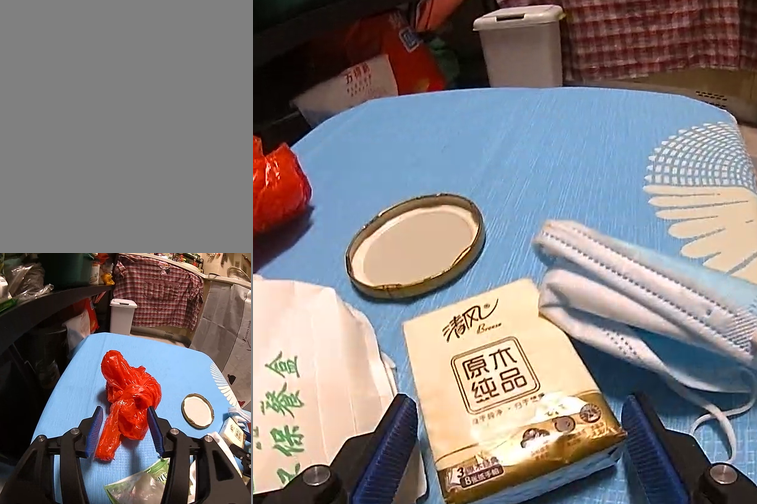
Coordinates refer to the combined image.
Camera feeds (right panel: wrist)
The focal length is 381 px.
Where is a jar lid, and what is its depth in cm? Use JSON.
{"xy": [417, 252], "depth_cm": 19.4}
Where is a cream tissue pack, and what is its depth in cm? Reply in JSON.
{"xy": [506, 391], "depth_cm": 11.0}
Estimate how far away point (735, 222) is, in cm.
18.2
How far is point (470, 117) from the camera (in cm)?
31.5
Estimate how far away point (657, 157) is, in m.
0.24
